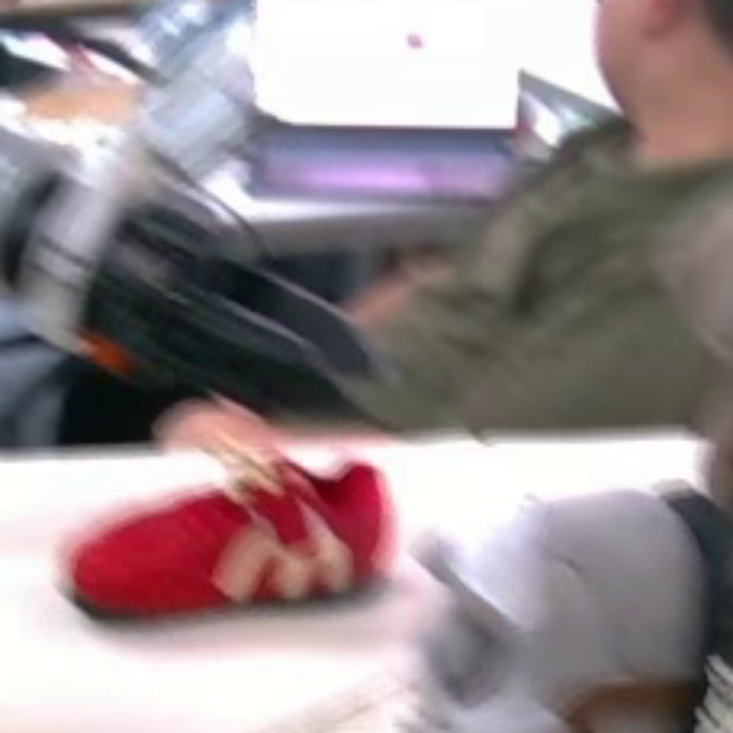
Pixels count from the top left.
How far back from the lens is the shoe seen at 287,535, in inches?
23.3 in
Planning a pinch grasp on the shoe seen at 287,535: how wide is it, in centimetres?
6.0 cm
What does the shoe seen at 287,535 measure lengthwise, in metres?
0.158 m
